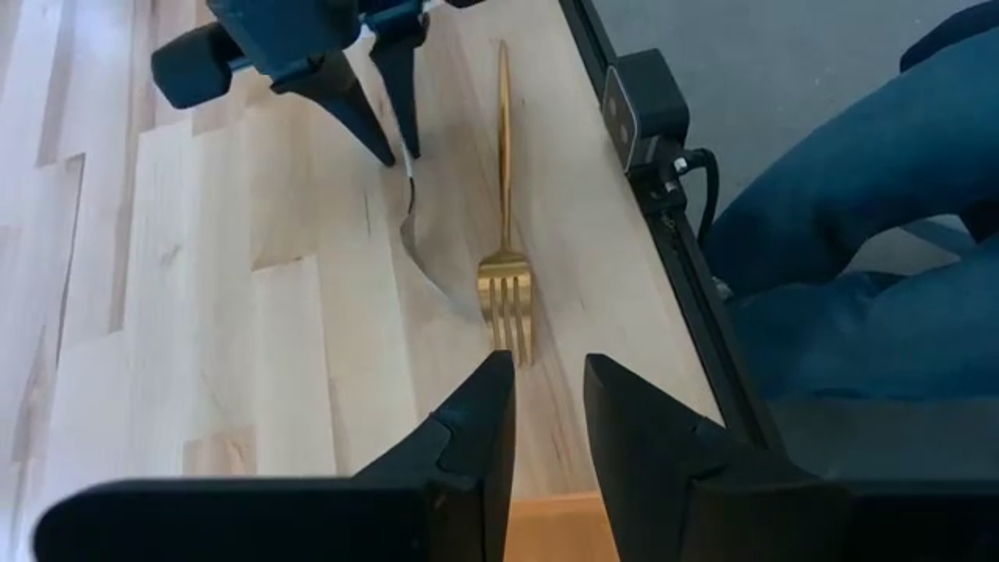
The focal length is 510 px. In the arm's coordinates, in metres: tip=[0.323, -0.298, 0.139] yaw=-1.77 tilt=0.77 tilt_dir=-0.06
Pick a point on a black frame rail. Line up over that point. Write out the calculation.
Black frame rail: at (671, 234)
Where the gripper would land: (568, 446)
Error right in the image ≈ 0.058 m
Error up in the image ≈ 0.102 m
Image right, in the arm's axes = (cos(yaw), sin(yaw)) = (cos(-1.77), sin(-1.77)) = (-0.198, -0.980)
Image up, in the arm's axes = (-sin(yaw), cos(yaw)) = (0.980, -0.198)
Move = error right × image right + error up × image up = 0.058 × (-0.198, -0.980) + 0.102 × (0.980, -0.198) = (0.088, -0.077) m
Goal = tip + move = (0.323, -0.298) + (0.088, -0.077) = (0.411, -0.375) m
Length of the move = √(0.088² + (-0.077)²) = 0.117 m
Already lined up (within 0.02 m)? 0.117 ≥ 0.02, so no
